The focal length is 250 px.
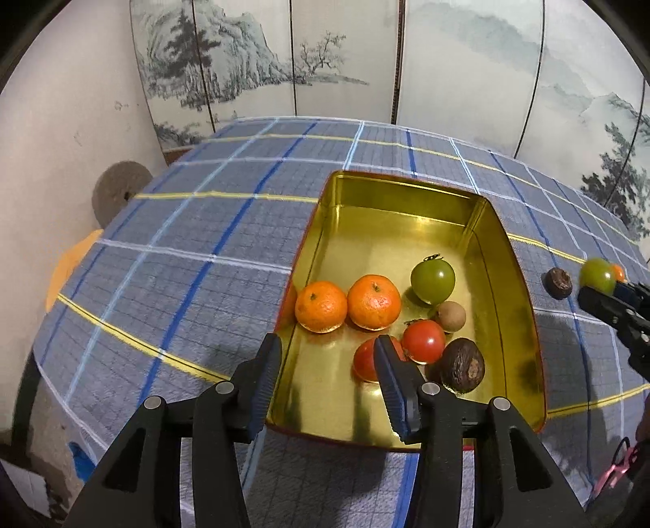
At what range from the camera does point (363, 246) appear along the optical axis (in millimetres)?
239

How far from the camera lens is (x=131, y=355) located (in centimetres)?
16.6

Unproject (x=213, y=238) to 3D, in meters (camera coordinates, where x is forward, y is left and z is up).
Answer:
(0.254, 0.123, 0.039)

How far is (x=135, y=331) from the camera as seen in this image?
0.593 ft

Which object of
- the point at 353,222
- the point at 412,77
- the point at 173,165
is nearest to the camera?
the point at 353,222

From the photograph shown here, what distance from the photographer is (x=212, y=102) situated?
98.0 centimetres

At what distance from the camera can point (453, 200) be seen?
238 mm

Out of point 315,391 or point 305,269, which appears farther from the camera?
point 305,269

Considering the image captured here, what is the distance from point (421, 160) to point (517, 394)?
0.38 meters

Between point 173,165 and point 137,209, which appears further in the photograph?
point 173,165

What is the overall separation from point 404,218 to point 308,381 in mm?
199

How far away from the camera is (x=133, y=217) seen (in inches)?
11.56

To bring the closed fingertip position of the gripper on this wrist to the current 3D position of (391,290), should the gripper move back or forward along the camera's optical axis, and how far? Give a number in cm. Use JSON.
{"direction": "forward", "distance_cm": 4.2}

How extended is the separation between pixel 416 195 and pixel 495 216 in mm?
88

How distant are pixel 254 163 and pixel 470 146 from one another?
466 mm

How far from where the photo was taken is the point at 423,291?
0.18 meters

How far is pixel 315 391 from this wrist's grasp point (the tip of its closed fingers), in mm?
52

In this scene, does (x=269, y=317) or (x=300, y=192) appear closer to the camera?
(x=269, y=317)

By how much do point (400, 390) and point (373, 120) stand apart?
95.5cm

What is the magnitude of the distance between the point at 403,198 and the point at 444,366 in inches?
7.08

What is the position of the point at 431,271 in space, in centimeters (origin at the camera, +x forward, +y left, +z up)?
(17.9, -8.2, 0.2)

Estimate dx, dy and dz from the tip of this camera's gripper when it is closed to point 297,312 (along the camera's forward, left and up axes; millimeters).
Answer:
(40, 19, 8)

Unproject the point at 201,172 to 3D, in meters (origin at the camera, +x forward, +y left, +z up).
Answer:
(0.358, 0.208, 0.172)

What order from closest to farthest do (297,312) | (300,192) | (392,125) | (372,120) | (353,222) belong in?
(297,312)
(353,222)
(300,192)
(392,125)
(372,120)

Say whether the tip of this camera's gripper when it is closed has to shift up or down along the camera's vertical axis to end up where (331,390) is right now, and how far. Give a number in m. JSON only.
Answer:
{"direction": "down", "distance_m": 0.044}

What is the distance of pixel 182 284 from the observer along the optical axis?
0.707ft

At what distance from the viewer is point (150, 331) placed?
0.597 ft
